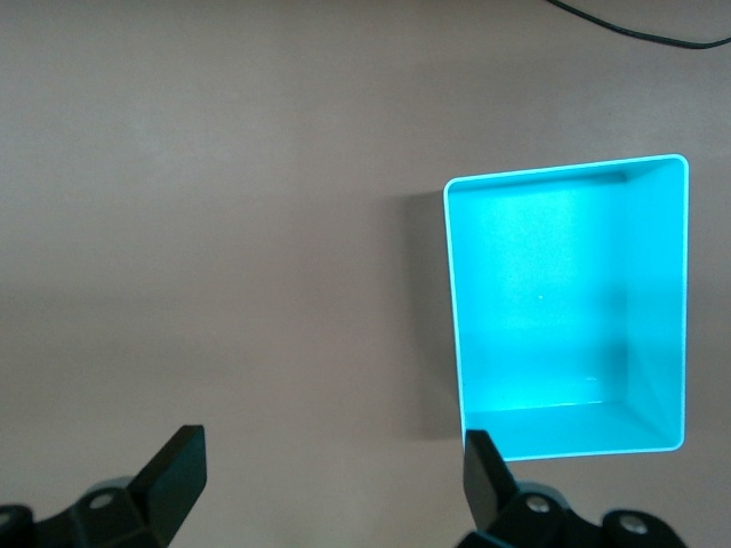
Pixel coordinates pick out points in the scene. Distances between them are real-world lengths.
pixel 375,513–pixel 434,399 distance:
18.4 cm
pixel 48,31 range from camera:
51.3 cm
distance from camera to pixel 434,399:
57.4 cm
